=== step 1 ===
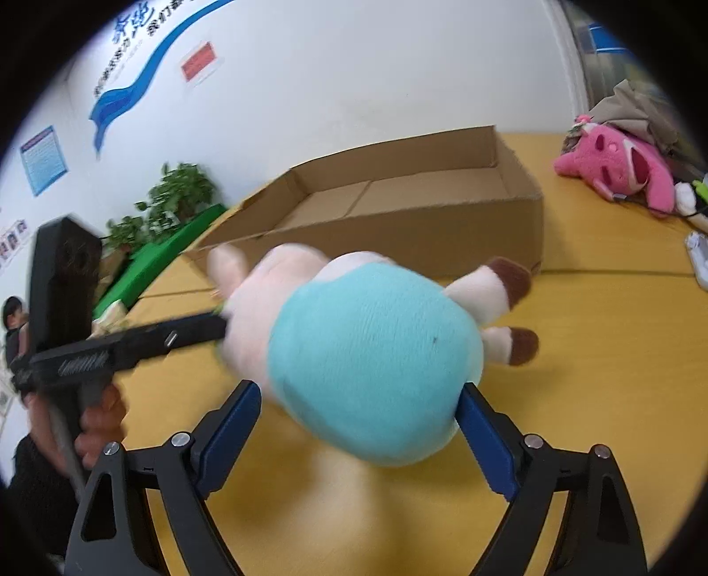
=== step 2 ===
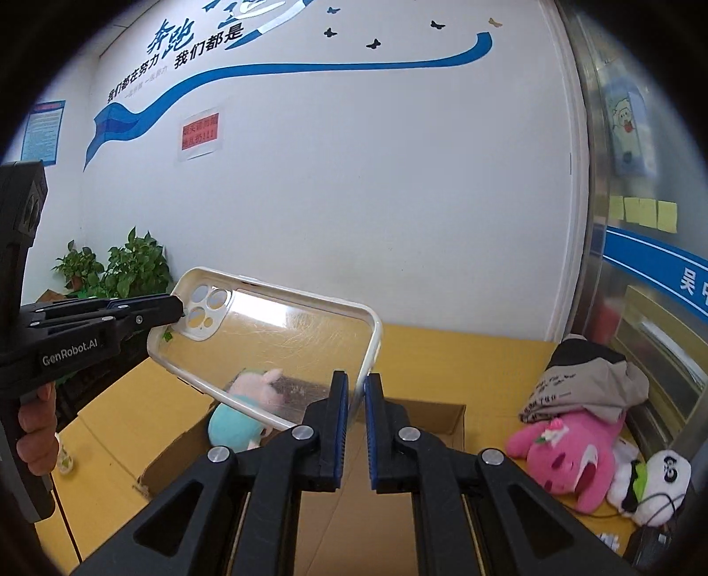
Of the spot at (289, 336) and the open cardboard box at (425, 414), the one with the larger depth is the open cardboard box at (425, 414).
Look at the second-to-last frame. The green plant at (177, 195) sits 104.6 cm from the camera.
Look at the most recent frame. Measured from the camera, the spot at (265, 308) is 15.7 cm away.
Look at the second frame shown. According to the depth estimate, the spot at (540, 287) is 76.2 cm from the camera.
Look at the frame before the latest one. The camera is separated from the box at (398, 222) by 21.0 cm.
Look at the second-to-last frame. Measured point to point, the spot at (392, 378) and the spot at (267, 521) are 13.9 cm apart.
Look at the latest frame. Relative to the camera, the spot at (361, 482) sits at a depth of 37.6 cm.
